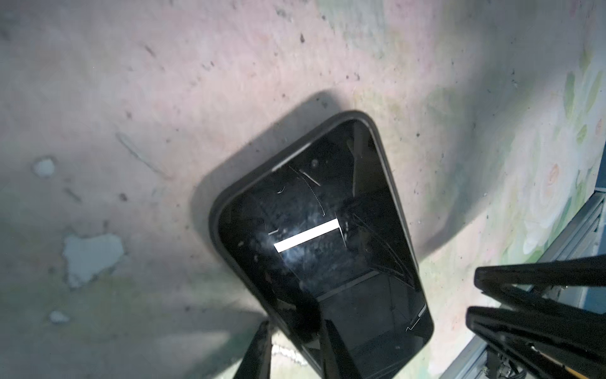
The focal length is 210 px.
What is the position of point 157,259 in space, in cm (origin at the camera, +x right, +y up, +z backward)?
(-4.5, -1.6, -7.1)

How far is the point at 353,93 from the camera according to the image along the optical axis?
9.4 cm

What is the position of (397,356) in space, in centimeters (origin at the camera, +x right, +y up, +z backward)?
(5.6, -7.5, -11.5)

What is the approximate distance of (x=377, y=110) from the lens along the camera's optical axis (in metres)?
0.102

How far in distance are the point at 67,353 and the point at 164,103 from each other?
0.076m

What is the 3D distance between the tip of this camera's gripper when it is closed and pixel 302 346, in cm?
1.0

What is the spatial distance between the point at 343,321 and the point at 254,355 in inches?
1.83

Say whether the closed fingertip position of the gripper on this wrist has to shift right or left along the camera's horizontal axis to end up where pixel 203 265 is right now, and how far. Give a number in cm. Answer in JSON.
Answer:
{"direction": "left", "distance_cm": 3.3}

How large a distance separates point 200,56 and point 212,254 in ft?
0.201

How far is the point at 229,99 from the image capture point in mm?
71

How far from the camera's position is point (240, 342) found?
3.59 inches

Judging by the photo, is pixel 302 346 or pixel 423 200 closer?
pixel 302 346

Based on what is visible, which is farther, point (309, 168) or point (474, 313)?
point (474, 313)

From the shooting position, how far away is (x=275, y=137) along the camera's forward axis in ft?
0.266

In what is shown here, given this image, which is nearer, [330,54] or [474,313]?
[330,54]

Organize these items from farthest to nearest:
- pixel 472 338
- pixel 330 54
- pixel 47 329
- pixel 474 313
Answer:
pixel 472 338, pixel 474 313, pixel 330 54, pixel 47 329

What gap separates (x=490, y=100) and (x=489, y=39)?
0.116ft

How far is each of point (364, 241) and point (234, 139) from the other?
68mm

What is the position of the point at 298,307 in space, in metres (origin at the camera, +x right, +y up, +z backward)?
(0.002, -0.040, -0.091)

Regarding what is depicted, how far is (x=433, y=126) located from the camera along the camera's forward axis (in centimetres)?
12.4

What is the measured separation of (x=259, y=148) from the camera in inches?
3.11

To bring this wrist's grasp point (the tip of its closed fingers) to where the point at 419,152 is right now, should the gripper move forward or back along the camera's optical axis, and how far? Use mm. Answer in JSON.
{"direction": "forward", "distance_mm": 29}

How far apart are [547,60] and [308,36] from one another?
22.8 centimetres

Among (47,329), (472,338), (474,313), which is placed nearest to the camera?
(47,329)

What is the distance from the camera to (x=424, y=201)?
0.134 metres

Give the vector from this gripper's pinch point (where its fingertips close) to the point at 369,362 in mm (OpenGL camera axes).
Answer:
(40, -24, -15)

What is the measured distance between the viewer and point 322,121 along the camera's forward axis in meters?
0.089
